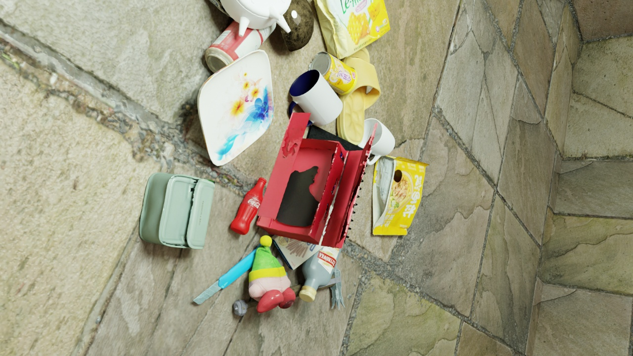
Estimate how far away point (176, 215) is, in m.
0.73
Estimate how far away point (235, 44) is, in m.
0.82
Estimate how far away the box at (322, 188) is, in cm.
86.9
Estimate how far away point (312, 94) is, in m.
0.96
